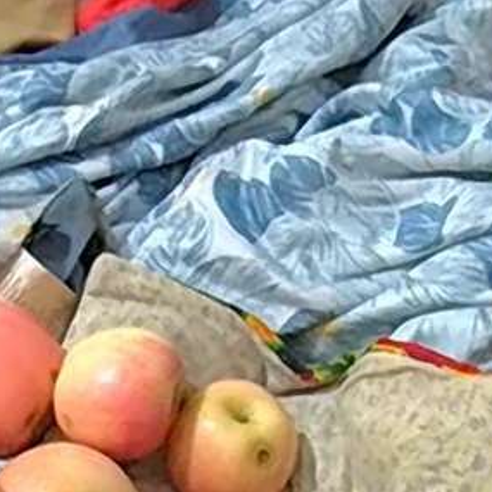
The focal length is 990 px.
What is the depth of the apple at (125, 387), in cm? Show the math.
Endpoints: (121, 327), (121, 464)
Real span ≈ 8.8 cm
Apparent span = 464 - 327 = 137 px
Distance = focal length * real span / apparent span = 990 * 8.8 / 137 = 63.6 cm
